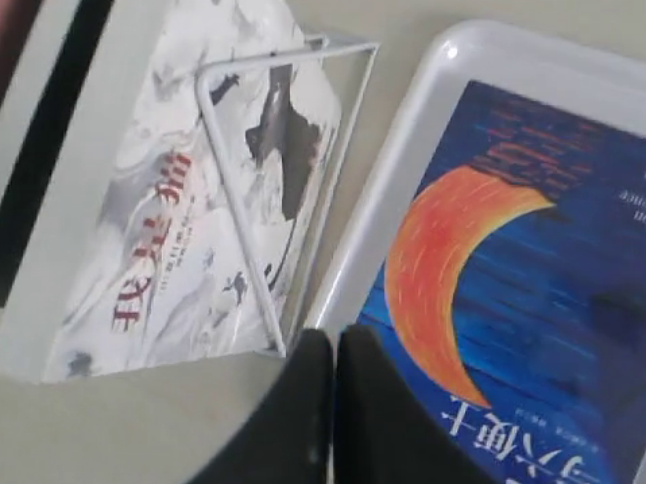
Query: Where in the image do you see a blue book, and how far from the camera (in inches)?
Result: (557, 295), 12.9 in
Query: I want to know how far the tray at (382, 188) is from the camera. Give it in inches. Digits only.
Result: 14.5
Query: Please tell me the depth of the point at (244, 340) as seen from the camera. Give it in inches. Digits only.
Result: 12.8
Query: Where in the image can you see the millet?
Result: Can't see any millet.
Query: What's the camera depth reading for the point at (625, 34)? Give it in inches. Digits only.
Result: 13.9
